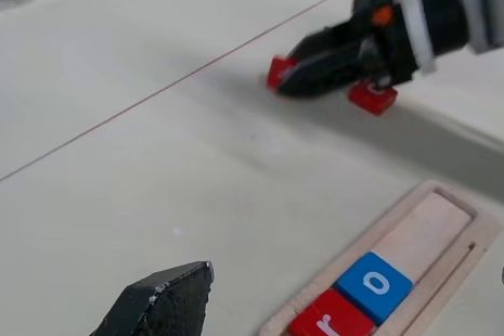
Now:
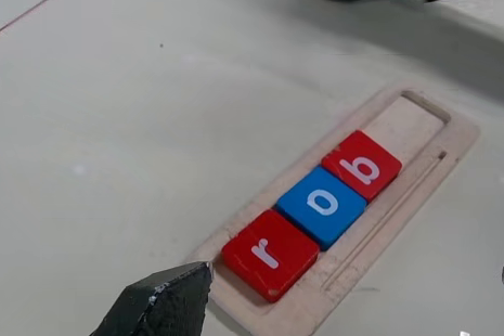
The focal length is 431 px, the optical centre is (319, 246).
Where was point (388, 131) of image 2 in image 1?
[425, 223]
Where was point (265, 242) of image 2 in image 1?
[328, 317]
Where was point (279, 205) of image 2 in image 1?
[338, 284]
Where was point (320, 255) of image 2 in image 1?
[374, 330]
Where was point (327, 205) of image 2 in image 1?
[380, 285]
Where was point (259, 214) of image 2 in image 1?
[321, 292]
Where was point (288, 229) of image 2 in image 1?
[347, 306]
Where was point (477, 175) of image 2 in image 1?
hidden
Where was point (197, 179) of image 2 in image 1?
[265, 258]
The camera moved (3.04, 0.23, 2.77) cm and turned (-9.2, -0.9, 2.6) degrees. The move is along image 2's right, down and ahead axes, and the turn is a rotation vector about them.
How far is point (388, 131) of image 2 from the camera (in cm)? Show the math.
Match in image 1: (425, 223)
Lens distortion: small
Corrected for the turn = (425, 223) rotated by (9.2, 0.9, -2.6) degrees = (432, 147)
Parallax in x = 432 - 388 = 44 px
Pixels from centre = 432 - 319 = 113 px
Depth = (focal length · move right - pixels from centre · move ahead) / parallax = (431 · 3.04 - 113 · 2.77) / 44 = (1310.24 - 313.01) / 44 = 997.23 / 44 = 22.7 cm
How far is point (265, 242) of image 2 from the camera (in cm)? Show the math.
Match in image 1: (328, 317)
Lens distortion: small
Corrected for the turn = (328, 317) rotated by (9.2, 0.9, -2.6) degrees = (336, 247)
Parallax in x = 336 - 265 = 71 px
Pixels from centre = 336 - 319 = 17 px
Depth = (focal length · move right - pixels from centre · move ahead) / parallax = (431 · 3.04 - 17 · 2.77) / 71 = (1310.24 - 47.09) / 71 = 1263.15 / 71 = 17.8 cm
